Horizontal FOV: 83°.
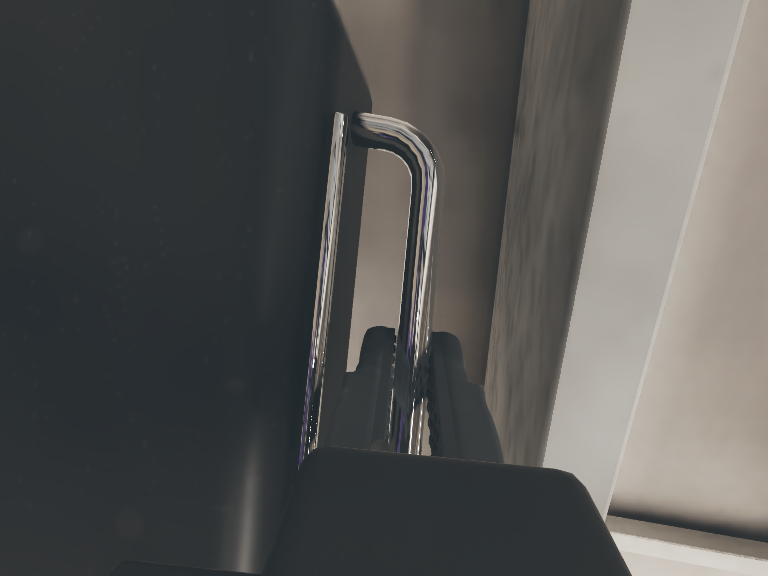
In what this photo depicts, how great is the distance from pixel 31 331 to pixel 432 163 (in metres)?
0.135

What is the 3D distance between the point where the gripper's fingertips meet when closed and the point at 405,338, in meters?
0.022

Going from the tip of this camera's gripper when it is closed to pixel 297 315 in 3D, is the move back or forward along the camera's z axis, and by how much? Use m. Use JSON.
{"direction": "back", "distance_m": 0.041}

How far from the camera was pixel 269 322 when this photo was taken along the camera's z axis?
0.393ft

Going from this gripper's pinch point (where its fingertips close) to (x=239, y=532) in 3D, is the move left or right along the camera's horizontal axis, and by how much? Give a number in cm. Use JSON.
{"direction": "left", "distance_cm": 4.9}

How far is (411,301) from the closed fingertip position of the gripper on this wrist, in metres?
0.028

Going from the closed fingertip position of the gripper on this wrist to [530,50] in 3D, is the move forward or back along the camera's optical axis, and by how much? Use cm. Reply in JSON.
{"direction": "forward", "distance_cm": 18.3}

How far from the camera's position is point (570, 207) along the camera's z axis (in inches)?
6.04

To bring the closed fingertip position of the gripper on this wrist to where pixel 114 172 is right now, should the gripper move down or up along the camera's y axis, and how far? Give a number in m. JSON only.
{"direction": "up", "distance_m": 0.057}

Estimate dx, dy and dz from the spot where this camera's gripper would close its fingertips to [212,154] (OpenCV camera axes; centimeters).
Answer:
(-5.8, -6.1, -4.6)

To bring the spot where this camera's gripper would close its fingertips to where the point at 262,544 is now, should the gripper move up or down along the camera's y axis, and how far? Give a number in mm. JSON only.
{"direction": "down", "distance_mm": 48}

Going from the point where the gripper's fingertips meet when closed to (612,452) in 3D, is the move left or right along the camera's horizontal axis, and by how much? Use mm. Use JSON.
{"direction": "right", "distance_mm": 75}

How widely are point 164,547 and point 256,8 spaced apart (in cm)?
15.1

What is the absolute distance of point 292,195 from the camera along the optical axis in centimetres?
12.3

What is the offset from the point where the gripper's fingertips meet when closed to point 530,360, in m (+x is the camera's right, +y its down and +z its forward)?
(0.061, 0.012, 0.044)

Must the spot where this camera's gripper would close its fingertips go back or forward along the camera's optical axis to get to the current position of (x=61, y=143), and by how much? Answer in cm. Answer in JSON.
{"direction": "back", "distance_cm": 3.7}

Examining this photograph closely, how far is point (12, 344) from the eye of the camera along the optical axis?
12.8 cm

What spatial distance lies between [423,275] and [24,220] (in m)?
0.124

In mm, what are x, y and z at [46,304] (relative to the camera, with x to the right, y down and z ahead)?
(-100, 5, 127)

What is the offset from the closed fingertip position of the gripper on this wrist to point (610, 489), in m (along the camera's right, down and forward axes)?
(0.078, 0.055, 0.001)
